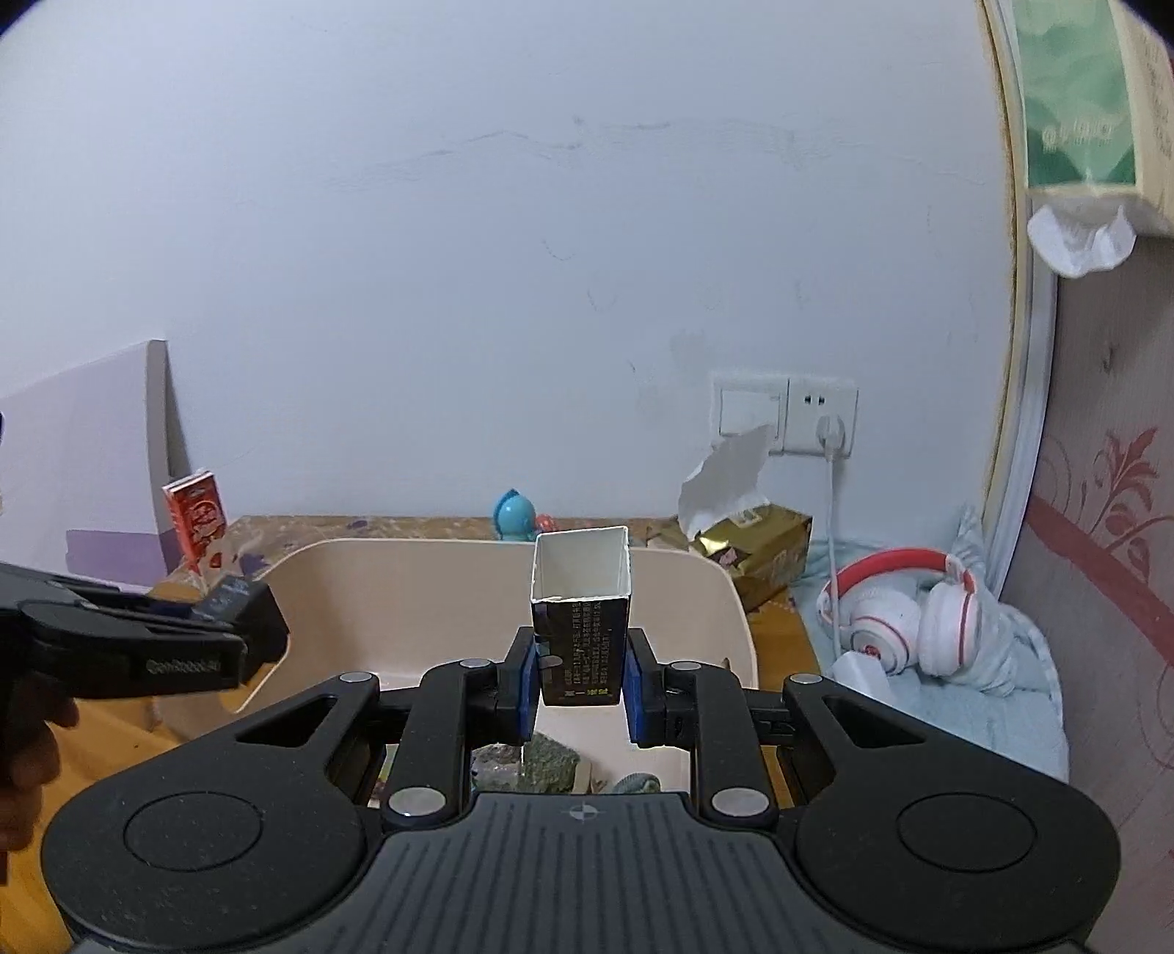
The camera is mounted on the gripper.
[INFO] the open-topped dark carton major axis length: 42 mm
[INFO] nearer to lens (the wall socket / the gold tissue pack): the gold tissue pack
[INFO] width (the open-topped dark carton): 21 mm
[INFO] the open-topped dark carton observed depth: 115 mm
